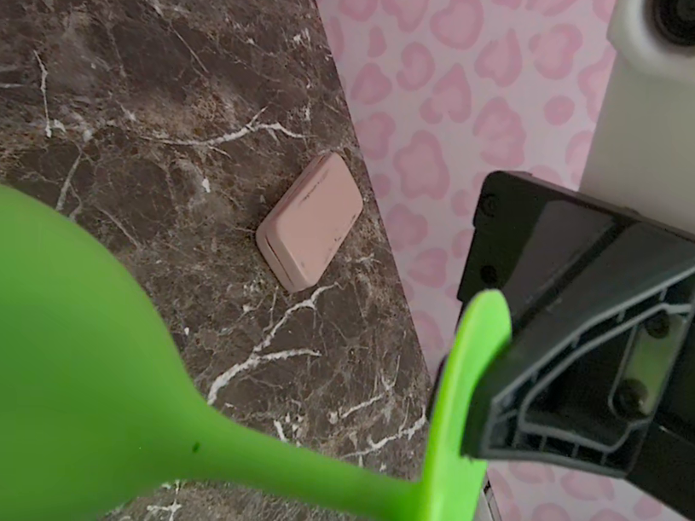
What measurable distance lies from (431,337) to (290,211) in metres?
0.376

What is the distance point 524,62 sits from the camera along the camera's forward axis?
2.276 ft

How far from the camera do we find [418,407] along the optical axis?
2.243 ft

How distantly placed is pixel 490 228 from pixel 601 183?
0.037m

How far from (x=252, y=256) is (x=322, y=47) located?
0.328 metres

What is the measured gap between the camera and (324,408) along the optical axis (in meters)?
0.538

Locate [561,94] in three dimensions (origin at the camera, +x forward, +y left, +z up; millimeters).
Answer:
(678, -265, 193)

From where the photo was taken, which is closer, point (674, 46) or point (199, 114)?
point (674, 46)

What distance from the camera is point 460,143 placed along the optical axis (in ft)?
2.461

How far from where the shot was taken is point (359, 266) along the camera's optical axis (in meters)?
0.656

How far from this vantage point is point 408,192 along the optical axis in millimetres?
800

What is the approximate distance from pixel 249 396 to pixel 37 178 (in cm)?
20.8

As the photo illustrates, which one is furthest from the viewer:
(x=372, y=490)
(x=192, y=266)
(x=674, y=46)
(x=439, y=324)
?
(x=439, y=324)

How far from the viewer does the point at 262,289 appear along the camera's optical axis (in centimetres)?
50.8

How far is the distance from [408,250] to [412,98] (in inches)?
7.81

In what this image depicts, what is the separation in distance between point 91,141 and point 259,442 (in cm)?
34.8

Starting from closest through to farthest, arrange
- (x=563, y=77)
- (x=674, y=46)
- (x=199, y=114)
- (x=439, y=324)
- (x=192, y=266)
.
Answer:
(x=674, y=46) → (x=192, y=266) → (x=199, y=114) → (x=563, y=77) → (x=439, y=324)

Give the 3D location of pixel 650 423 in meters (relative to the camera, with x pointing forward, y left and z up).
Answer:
(0.154, -0.085, -0.043)

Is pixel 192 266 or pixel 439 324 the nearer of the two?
pixel 192 266

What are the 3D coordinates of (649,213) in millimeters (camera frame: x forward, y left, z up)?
(160, -89, 13)

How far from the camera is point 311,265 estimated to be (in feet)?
1.725

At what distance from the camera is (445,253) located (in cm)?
78.9

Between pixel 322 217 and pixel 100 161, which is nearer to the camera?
pixel 100 161
